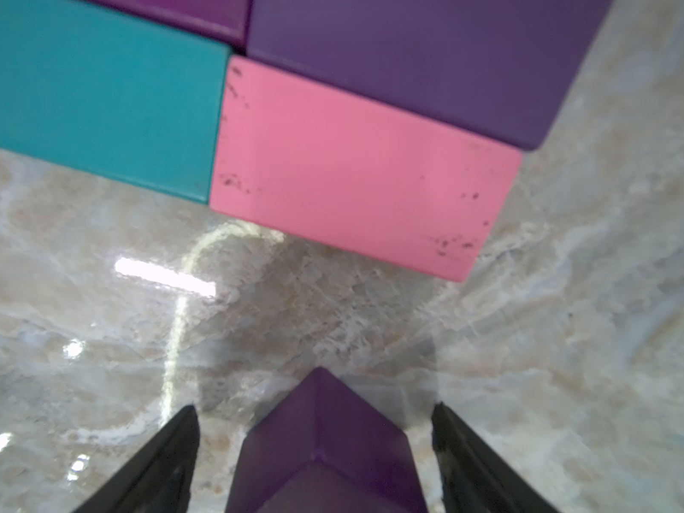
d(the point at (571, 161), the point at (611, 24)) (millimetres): 27
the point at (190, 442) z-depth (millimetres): 85
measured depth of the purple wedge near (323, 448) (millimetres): 69
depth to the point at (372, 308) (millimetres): 89
